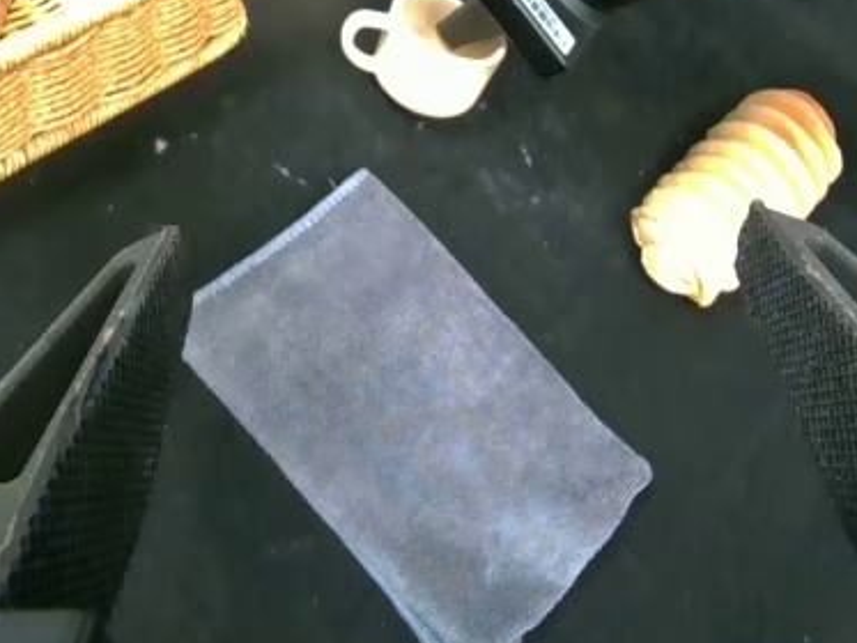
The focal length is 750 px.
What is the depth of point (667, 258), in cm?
34.7
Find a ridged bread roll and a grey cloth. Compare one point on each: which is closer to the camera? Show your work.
Ridged bread roll: at (768, 155), depth ≈ 36.6 cm
Grey cloth: at (380, 375), depth ≈ 29.6 cm
Comparison: 29.6 < 36.6
Closer: grey cloth
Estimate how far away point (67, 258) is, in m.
0.296
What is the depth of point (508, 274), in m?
0.341
